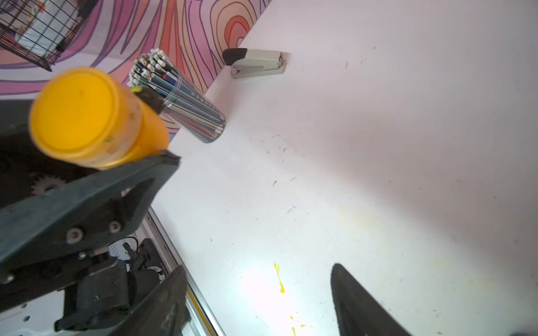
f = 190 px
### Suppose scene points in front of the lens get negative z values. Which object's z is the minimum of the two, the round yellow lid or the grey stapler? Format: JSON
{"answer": "the grey stapler"}

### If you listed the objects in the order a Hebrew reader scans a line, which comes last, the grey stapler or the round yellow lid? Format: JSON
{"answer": "the round yellow lid"}

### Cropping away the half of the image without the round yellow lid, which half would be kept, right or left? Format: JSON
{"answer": "left"}

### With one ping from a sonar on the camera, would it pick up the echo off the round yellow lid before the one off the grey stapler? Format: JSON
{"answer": "yes"}

